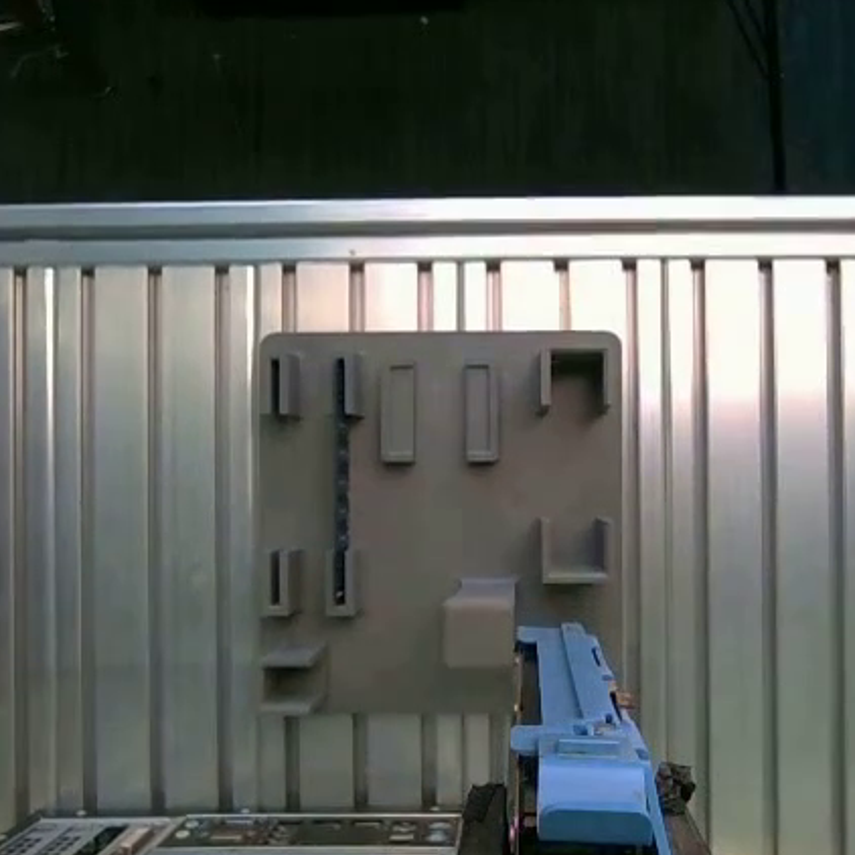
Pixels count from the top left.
### Planning a pinch grasp on the grey holder at x=438, y=471: how wide is it? Measure in cm. Number only.
20.5

### Tell me the distance between the camera and the grey holder at x=438, y=471. Measure in cm. Number only.
45.3

